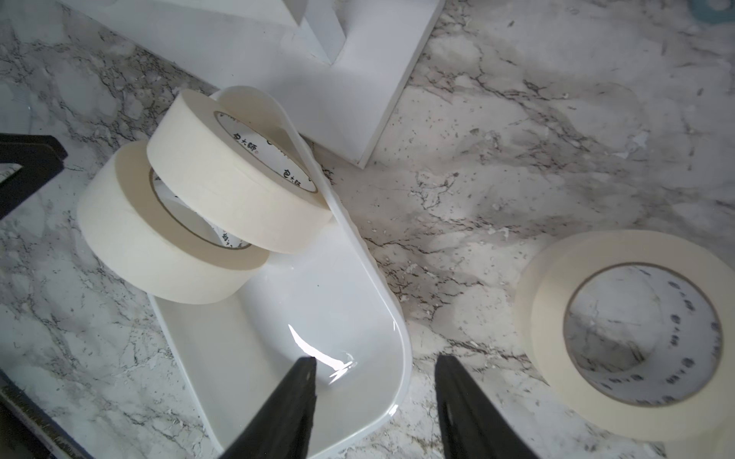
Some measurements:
Input: what's the forward distance to the roll at (167,257) from the fingertips along the tool axis
Tell me briefly.
Output: 5.4 cm in the pointing direction.
Input: Estimate the left/right move needed to align the gripper with the roll at (167,257). Tell me briefly.
Output: About 10.9 cm to the left.
Input: Tell me whether the roll at (167,257) is above or below the gripper axis in the wrist view, and how far. Answer in a sentence.
Output: Offset is 1.3 cm up.
